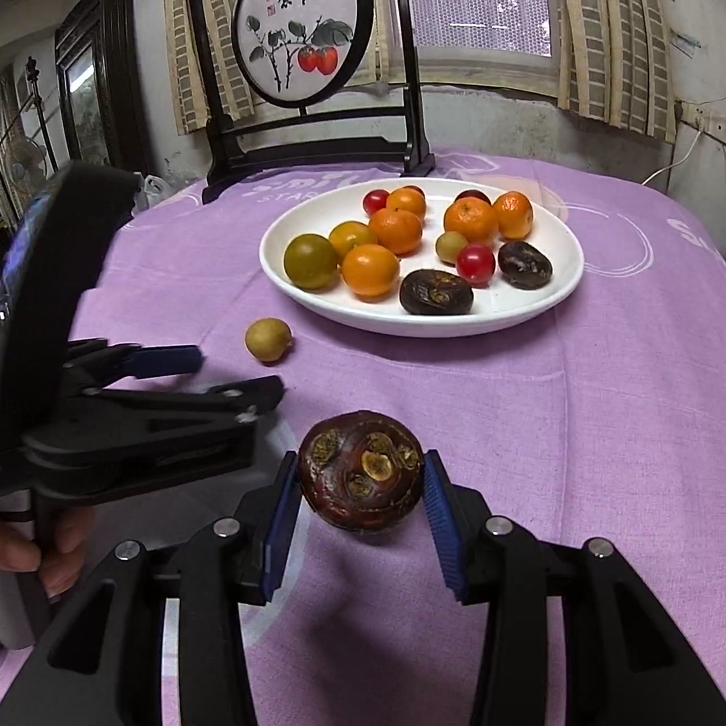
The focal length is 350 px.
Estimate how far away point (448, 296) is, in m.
0.19
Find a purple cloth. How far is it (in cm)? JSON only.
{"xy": [624, 427], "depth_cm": 14.6}
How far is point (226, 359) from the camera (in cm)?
21.8
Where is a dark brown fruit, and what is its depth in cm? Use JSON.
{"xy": [361, 469], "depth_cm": 10.3}
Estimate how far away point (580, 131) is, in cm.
68.0
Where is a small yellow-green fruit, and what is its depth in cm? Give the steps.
Location: (269, 340)
Edges: (252, 323), (285, 356)
Size in pixels = √((285 - 252)² + (356 - 323)²) = 47 px
Actual size ≈ 2.9 cm
Depth = focal length × actual size / size in pixels = 350 × 2.9 / 47 = 21.6 cm
